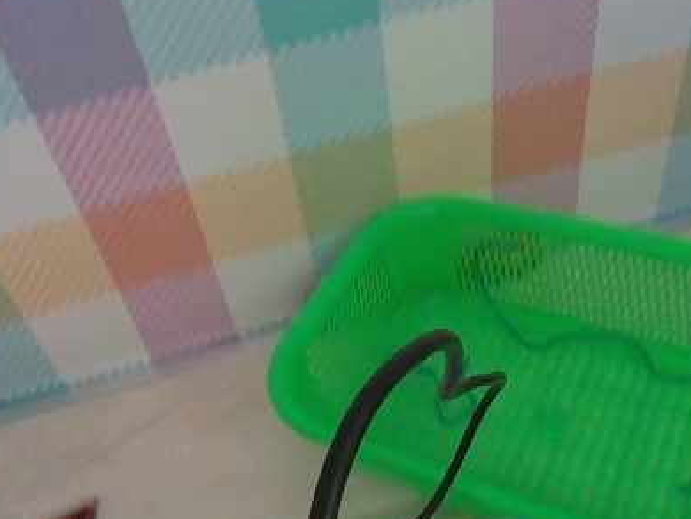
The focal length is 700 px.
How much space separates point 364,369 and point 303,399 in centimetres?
10.8

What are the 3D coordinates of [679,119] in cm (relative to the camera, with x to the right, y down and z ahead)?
(30.4, -12.6, 66.1)

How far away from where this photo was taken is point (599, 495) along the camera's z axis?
48.9 cm

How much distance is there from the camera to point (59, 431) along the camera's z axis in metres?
0.598

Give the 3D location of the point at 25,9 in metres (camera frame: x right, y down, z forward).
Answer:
(-0.209, -0.162, 0.456)

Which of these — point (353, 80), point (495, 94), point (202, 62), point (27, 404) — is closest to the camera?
point (202, 62)

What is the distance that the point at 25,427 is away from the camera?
23.82 inches

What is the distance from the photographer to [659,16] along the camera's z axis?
59.0 centimetres

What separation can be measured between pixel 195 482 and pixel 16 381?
229 millimetres

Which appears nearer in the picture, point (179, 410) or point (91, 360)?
point (179, 410)

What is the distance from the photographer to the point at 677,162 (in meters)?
0.691

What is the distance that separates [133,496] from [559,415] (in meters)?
0.344

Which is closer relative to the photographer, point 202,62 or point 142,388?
point 202,62

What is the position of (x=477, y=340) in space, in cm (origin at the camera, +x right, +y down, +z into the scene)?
(11.4, 7.2, 60.9)

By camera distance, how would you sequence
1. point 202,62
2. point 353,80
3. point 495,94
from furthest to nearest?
point 495,94 > point 353,80 > point 202,62

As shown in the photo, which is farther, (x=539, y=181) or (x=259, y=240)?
(x=539, y=181)

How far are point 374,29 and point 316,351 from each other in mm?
244

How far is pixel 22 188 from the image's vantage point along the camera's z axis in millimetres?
529

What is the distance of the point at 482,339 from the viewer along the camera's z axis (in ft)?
2.003

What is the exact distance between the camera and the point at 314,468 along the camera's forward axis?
53.8cm

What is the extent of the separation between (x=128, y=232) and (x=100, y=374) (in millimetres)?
170

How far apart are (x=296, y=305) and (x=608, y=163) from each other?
322 millimetres

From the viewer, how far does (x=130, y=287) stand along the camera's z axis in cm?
61.2
